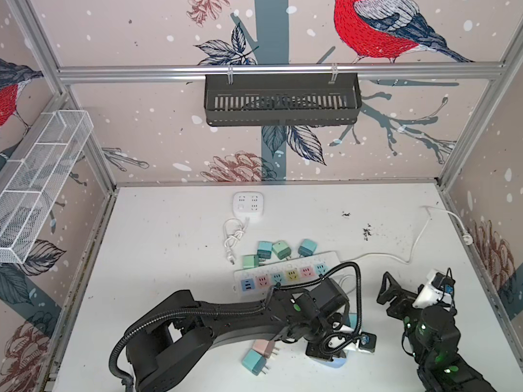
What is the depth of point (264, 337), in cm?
59.3
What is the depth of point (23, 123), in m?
0.85
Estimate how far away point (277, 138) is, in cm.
114.9
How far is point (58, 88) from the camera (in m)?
0.96
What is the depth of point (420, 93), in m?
1.02
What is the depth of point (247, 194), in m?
1.16
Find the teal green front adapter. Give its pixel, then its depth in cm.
(257, 363), 82.2 cm
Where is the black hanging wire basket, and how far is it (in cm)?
(231, 100), 95.8 cm
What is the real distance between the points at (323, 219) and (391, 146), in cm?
33.5
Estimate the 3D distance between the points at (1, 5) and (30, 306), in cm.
70.2
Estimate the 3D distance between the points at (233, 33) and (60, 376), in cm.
94.9
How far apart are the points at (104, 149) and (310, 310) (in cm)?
88.8
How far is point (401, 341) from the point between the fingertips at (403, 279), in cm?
14.5
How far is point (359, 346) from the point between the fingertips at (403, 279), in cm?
23.7
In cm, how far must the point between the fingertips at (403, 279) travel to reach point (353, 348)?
23.9
